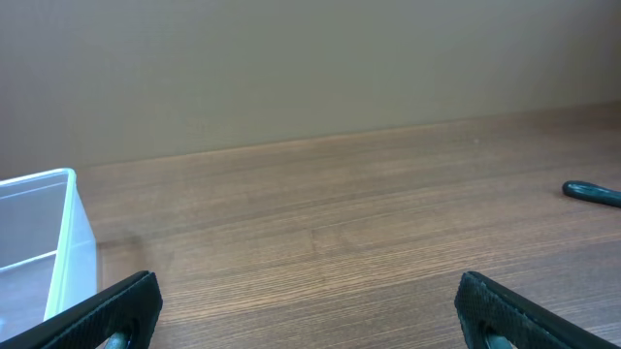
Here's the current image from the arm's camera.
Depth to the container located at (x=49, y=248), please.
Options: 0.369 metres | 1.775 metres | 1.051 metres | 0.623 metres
0.369 metres
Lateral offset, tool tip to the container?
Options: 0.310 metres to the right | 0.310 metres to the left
0.310 metres to the left
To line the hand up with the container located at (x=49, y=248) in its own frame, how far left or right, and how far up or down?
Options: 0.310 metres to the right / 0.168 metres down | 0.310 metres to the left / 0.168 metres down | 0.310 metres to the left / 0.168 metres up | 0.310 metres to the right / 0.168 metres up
0.310 metres to the left / 0.168 metres down
